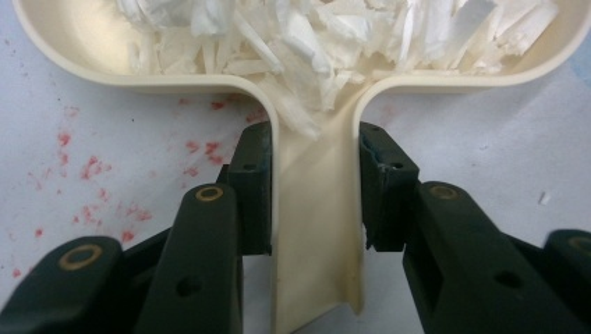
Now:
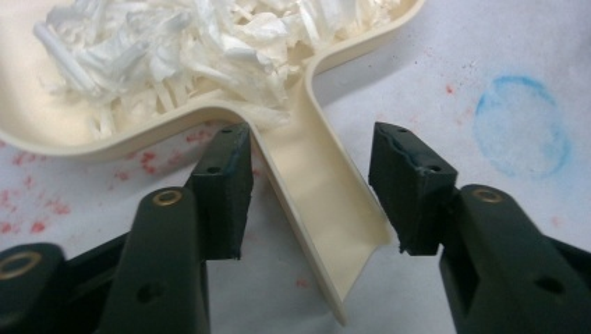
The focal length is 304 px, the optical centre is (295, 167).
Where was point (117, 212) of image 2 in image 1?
hidden
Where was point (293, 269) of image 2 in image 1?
hidden
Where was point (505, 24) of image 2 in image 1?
out of view
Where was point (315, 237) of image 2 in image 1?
hidden
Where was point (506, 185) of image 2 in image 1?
out of view
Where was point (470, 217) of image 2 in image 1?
on the gripper
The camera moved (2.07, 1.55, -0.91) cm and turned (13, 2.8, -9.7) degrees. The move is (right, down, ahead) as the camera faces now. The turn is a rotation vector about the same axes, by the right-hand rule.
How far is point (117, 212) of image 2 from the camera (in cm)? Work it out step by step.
In image 1: hidden, so can't triangulate
Depth ~ 11.0 cm
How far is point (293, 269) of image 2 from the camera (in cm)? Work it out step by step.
In image 1: hidden, so can't triangulate
Depth ~ 11.2 cm
